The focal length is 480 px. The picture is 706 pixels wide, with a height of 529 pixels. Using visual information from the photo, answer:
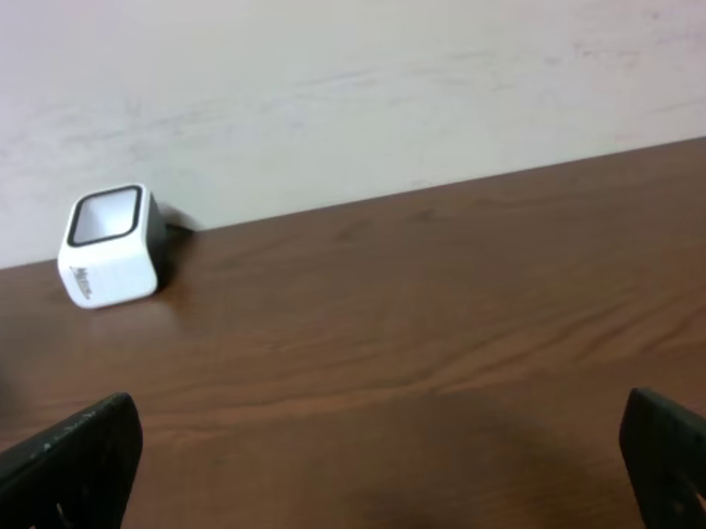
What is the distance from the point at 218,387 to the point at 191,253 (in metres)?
0.256

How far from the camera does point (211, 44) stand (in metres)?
0.524

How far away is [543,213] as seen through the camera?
0.499 m

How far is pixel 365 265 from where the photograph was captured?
47.8 centimetres

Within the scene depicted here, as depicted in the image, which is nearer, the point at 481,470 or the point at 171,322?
the point at 481,470

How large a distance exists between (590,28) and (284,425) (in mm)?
544

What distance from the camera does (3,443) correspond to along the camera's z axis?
1.175 feet

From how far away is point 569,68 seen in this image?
0.557 metres

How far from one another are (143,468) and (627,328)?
342 millimetres

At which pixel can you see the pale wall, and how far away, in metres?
(349, 88), 0.556 metres

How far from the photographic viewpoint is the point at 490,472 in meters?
0.258

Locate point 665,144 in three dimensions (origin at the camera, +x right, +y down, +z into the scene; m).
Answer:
(0.405, -0.155, 0.594)

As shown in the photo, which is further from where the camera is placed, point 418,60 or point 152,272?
point 418,60

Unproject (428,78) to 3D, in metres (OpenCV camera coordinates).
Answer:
(0.090, -0.219, 0.555)

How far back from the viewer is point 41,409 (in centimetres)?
38.3

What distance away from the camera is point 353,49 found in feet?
1.754

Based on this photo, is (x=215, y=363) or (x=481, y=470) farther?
(x=215, y=363)

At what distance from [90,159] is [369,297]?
15.43 inches
